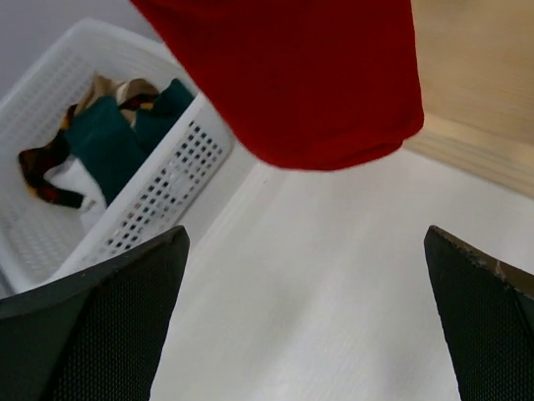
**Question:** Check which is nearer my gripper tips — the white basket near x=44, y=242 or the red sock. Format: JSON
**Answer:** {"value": "red sock"}

